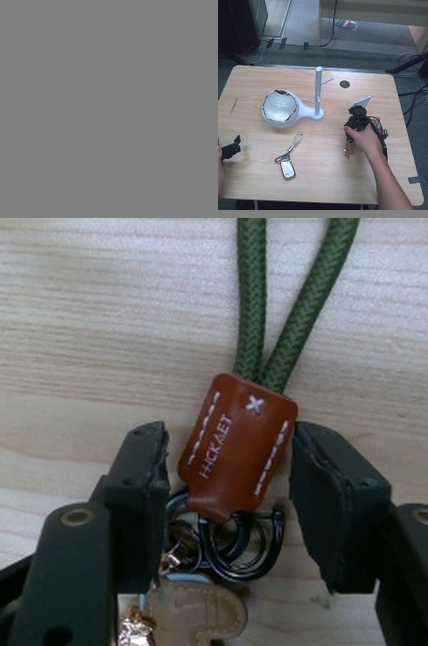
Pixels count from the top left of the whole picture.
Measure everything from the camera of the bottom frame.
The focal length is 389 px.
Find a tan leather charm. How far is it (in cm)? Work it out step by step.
Location: (197, 616)
Endpoints: (143, 610), (244, 610)
Apparent size = 244 - 143 = 101 px
Physical size ≈ 3.2 cm
Distance = focal length · physical size / apparent size = 389 · 3.2 / 101 = 12.3 cm
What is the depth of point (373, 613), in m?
0.121
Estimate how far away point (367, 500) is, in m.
0.069
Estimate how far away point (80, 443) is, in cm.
11.9
